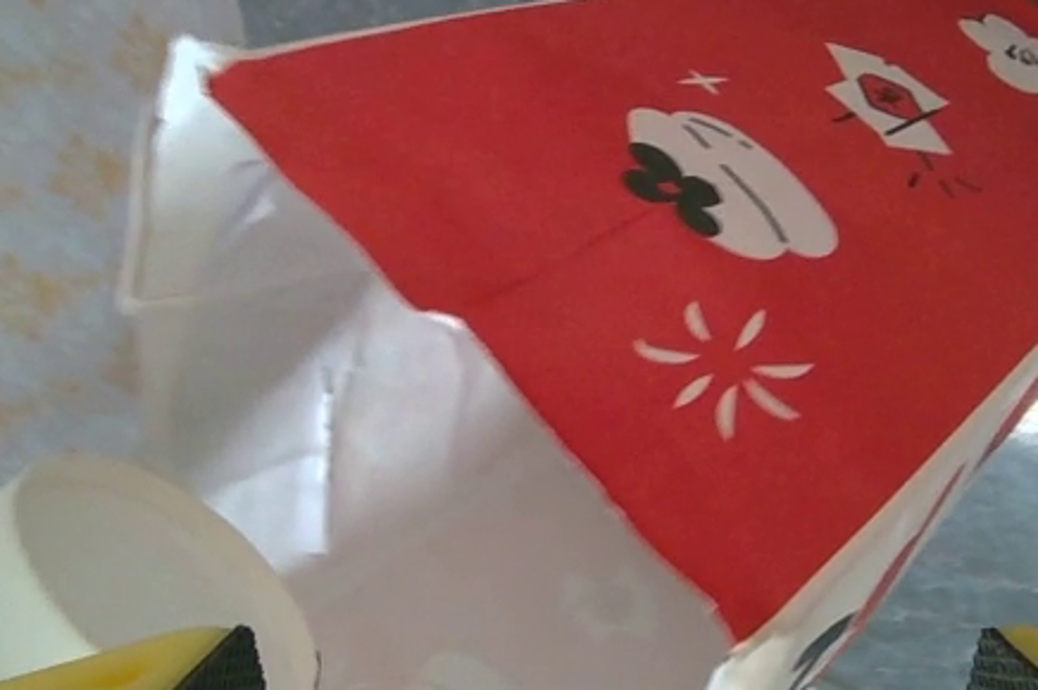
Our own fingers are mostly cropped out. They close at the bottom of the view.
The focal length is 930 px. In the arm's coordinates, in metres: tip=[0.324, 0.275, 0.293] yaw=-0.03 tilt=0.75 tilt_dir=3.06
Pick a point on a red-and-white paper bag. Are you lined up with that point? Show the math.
Red-and-white paper bag: at (591, 334)
Spot straight below the gripper: (739, 568)
Offset right in the image ≈ -0.030 m
Offset up in the image ≈ 0.019 m
Image right, in the arm's axes = (cos(yaw), sin(yaw)) = (cos(-0.03), sin(-0.03)) = (1.000, -0.030)
Image up, in the arm's axes = (-sin(yaw), cos(yaw)) = (0.030, 1.000)
Move = offset right * image right + offset up * image up = -0.030 * (1.000, -0.030) + 0.019 * (0.030, 1.000) = (-0.029, 0.020) m
New position = tip + move = (0.324, 0.275) + (-0.029, 0.020) = (0.295, 0.295) m
Length of the move = sqrt((-0.029)^2 + 0.020^2) = 0.035 m
Lined up (within 0.02 m)? 0.035 >= 0.02, so no
